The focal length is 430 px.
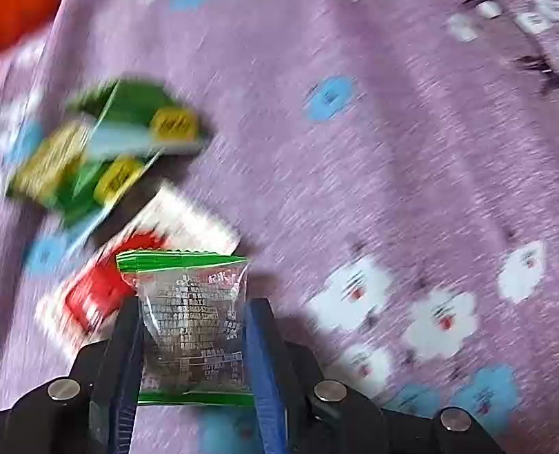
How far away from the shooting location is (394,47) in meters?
0.190

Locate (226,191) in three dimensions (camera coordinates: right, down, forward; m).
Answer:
(-0.021, -0.014, 0.166)

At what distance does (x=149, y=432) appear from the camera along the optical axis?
0.121m

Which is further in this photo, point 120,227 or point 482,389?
point 120,227

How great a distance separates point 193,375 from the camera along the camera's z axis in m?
0.113

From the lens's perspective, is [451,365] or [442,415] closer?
[442,415]

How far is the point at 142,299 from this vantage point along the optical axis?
114 millimetres

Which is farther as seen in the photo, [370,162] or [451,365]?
[370,162]

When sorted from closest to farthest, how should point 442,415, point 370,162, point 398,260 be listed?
1. point 442,415
2. point 398,260
3. point 370,162

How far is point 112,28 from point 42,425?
10.33 inches

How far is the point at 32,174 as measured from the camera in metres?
0.155

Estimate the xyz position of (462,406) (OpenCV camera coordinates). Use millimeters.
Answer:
(57, 53, 111)

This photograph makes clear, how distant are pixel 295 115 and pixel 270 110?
0.039 feet

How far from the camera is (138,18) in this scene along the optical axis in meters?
0.248

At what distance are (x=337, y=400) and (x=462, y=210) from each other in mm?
92

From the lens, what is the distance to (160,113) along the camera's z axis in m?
0.170

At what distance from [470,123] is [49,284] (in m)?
0.187

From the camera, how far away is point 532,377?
0.107 metres

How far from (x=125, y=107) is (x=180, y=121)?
0.083ft

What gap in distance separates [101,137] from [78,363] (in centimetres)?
10.2

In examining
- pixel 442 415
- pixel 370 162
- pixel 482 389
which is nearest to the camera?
pixel 442 415

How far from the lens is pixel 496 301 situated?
124 millimetres

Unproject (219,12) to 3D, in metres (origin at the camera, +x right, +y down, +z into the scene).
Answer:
(-0.032, -0.130, 0.232)
